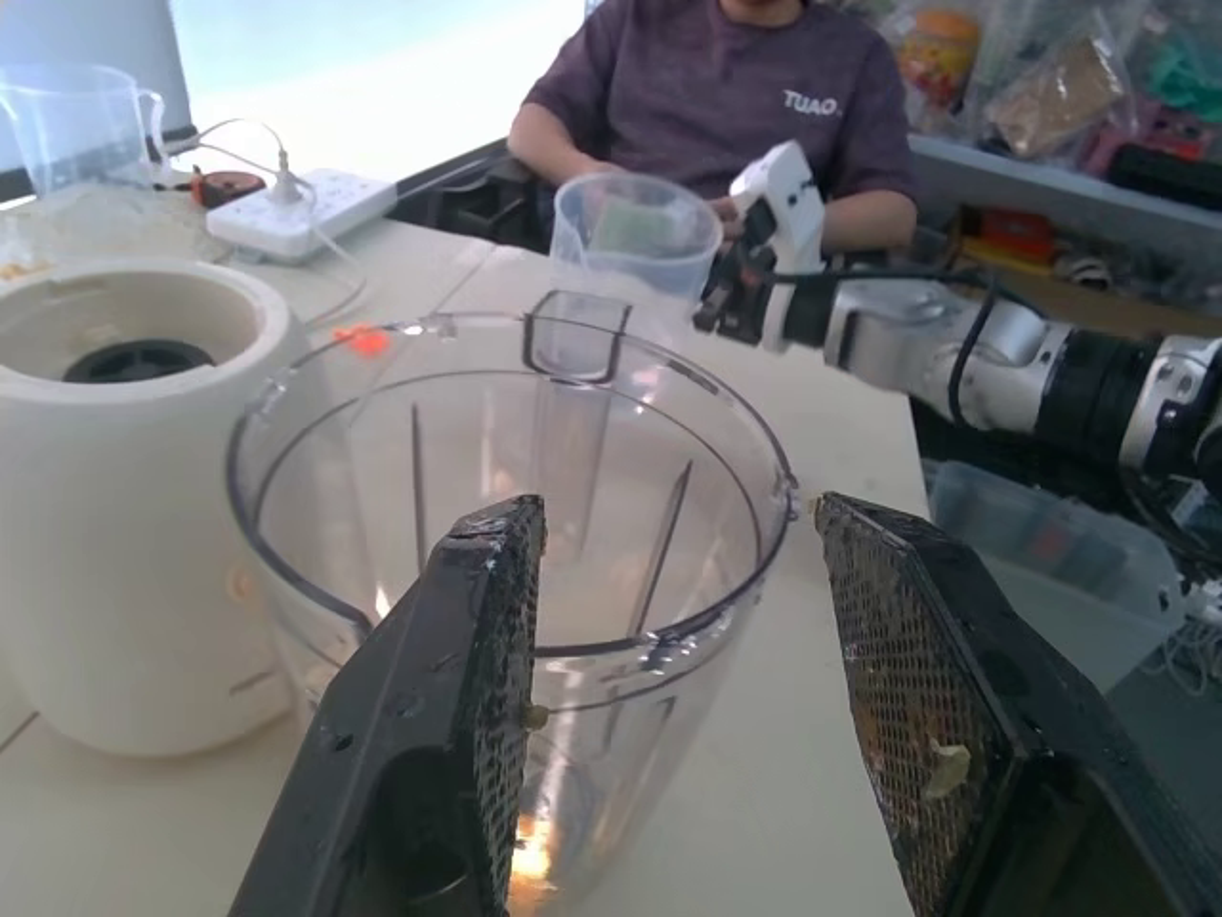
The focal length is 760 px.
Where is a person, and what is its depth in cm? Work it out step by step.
Location: (747, 86)
Opposite edges: (533, 84), (907, 138)
Span in pixels = √((907 - 533)² + (138 - 84)²) = 378 px
True span ≈ 53.3 cm
Distance = focal length × true span / span in pixels = 760 × 53.3 / 378 = 107.2 cm
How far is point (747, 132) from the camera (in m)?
1.021
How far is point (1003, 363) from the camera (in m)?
0.378
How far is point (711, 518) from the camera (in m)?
0.219
